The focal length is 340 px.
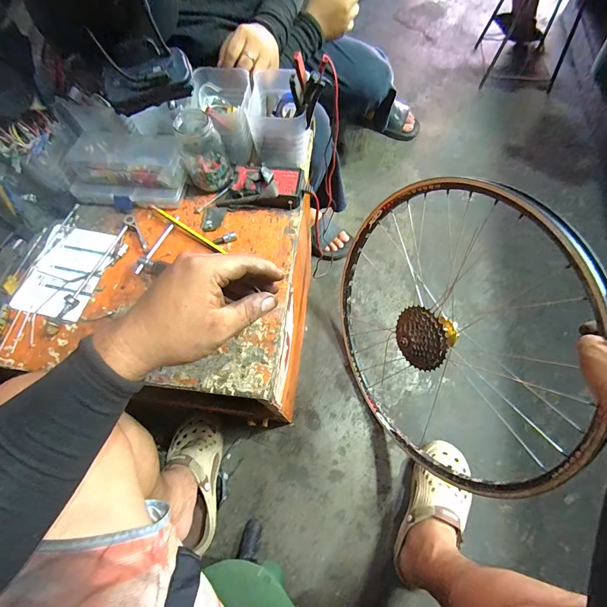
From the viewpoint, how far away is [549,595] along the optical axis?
35.7 centimetres

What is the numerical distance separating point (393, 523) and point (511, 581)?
398 millimetres

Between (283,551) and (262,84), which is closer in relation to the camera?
(262,84)

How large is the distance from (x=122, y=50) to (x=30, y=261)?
31.5 centimetres

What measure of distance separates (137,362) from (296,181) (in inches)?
13.85

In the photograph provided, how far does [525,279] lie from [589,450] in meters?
0.650

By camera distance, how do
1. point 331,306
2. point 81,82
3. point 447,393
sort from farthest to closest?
point 331,306
point 447,393
point 81,82

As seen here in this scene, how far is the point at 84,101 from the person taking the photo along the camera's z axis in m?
0.507

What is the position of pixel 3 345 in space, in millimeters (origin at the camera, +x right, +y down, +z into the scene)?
(-397, 55, 449)

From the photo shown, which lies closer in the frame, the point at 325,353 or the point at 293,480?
the point at 293,480

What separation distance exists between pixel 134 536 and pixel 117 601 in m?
0.053

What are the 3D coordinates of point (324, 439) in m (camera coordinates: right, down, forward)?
(0.052, 0.334, 0.833)

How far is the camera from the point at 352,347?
2.901ft

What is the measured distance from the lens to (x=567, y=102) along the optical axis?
1295mm

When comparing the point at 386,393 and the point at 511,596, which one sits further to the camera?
the point at 386,393

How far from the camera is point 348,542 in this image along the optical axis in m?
0.752

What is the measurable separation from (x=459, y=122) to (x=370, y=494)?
49.67 inches

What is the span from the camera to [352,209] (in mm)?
1108

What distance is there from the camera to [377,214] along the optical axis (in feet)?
2.364

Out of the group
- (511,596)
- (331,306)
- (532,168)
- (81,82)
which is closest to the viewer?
(511,596)

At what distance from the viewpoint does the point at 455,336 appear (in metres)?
0.631

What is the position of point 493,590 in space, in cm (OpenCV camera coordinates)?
(23.1, 34.9, 41.3)

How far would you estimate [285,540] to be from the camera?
0.759m
